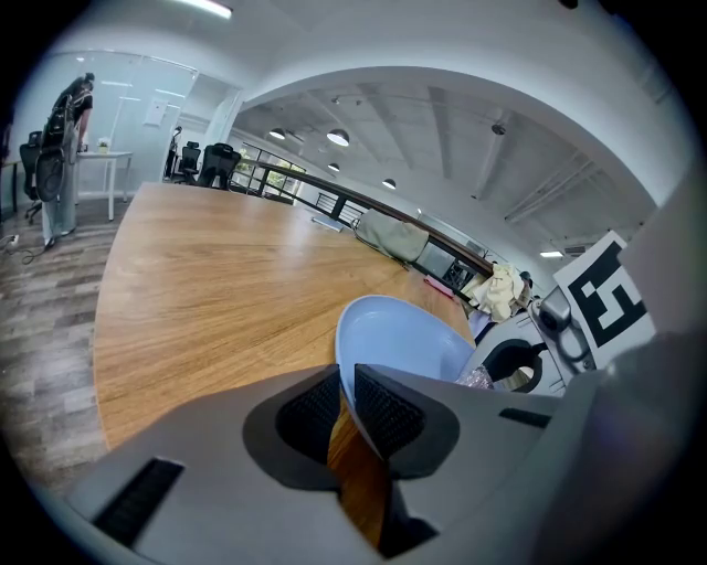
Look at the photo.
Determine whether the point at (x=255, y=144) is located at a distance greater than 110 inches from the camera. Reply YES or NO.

YES

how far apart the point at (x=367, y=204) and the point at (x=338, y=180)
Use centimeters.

approximately 609.6 centimeters

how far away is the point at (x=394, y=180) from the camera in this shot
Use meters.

approximately 5.134 meters

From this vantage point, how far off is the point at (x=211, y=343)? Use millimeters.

approximately 106 millimeters

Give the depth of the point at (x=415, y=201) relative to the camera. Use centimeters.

approximately 511.2 centimeters

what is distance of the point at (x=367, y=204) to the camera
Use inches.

approximately 41.5 inches

